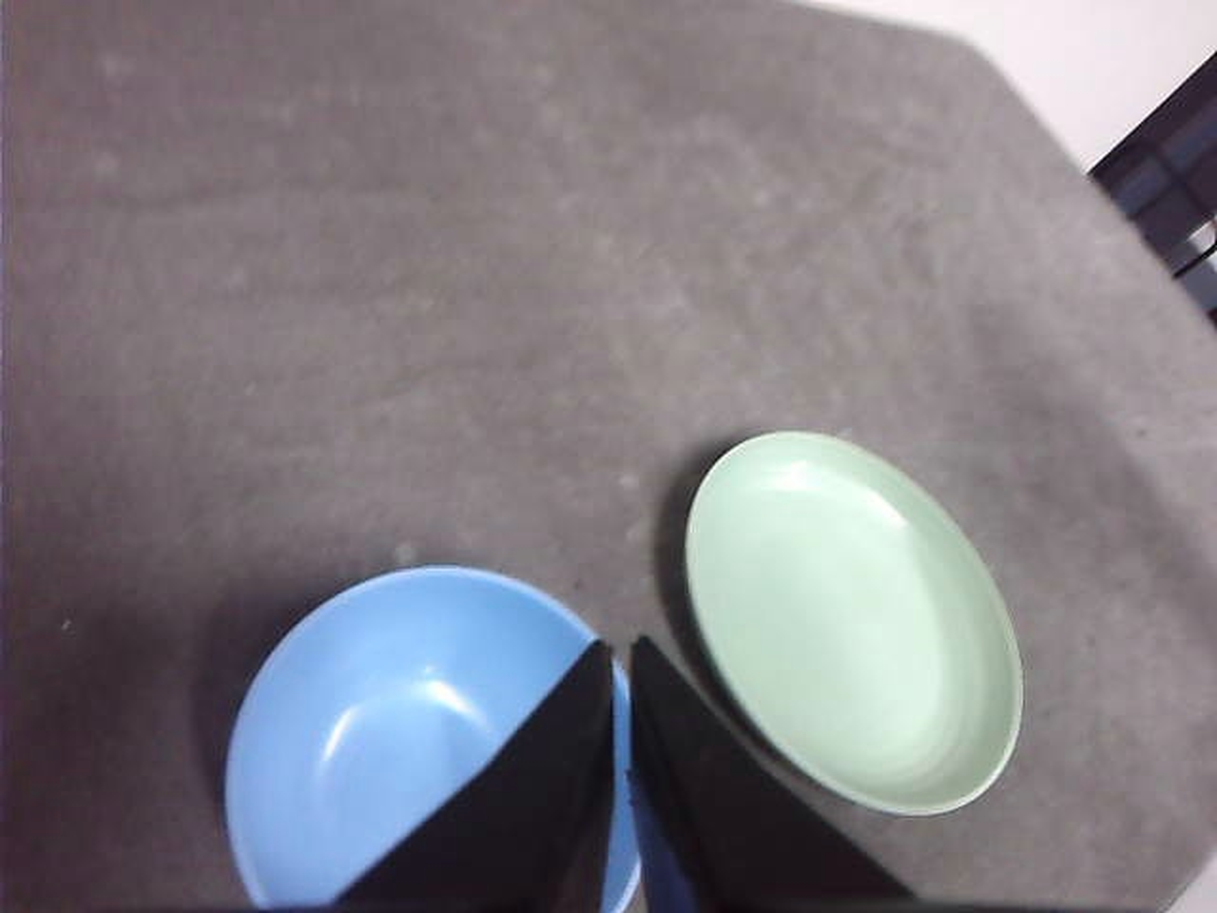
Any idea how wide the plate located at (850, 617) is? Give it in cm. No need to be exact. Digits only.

20

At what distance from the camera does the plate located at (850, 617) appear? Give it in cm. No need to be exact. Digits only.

45

